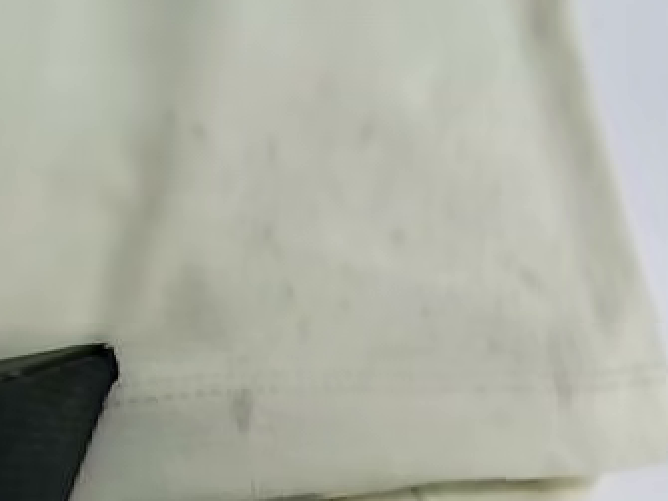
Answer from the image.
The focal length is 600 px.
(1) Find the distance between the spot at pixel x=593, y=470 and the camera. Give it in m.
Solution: About 0.132 m from the camera.
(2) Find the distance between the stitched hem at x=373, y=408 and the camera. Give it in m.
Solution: About 0.105 m from the camera.
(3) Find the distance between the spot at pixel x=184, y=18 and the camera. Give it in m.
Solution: About 0.122 m from the camera.
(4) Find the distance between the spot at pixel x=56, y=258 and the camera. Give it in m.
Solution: About 0.102 m from the camera.
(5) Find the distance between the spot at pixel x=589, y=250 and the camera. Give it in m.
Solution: About 0.157 m from the camera.
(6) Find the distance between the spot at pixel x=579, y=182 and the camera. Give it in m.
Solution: About 0.165 m from the camera.
